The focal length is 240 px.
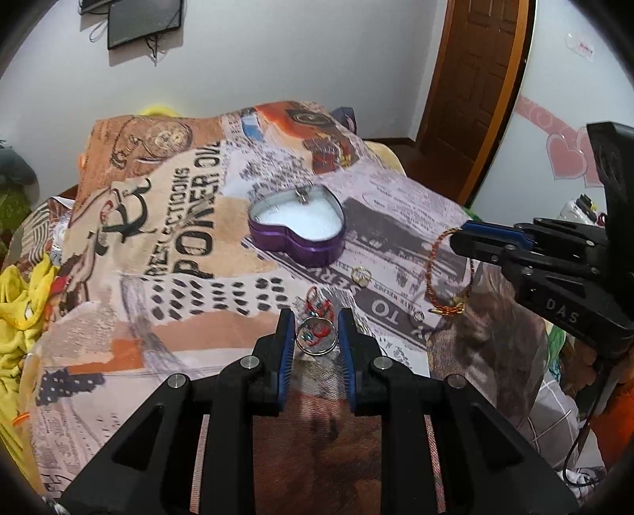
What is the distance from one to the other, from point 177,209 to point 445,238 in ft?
1.085

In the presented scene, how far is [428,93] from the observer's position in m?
1.578

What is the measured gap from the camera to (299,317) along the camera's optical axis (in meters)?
0.189

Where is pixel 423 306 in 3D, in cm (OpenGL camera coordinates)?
(9.4, -4.6, -20.0)

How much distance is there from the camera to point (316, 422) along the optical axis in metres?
0.116

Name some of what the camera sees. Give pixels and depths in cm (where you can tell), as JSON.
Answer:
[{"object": "silver ring", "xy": [317, 337]}, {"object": "red string bracelet", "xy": [319, 303]}, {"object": "gold ring", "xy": [360, 273]}, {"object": "wooden door", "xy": [471, 79], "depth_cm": 117.5}, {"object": "purple heart-shaped tin", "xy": [297, 232], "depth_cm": 22.3}]

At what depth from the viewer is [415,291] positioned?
21.2 centimetres

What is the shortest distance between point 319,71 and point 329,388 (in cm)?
162.4

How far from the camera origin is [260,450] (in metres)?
0.097

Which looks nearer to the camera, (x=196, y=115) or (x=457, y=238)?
(x=457, y=238)

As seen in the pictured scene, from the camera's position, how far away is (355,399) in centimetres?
6.5

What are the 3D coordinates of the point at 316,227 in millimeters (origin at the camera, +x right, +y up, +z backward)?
(-1, 26, -230)

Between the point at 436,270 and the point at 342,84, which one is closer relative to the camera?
the point at 436,270

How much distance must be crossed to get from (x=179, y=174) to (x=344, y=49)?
1.510 metres

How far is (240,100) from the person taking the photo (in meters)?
1.140

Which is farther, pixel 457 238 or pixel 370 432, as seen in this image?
pixel 457 238

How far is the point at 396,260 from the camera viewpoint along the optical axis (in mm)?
235

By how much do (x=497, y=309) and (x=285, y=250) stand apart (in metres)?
0.226
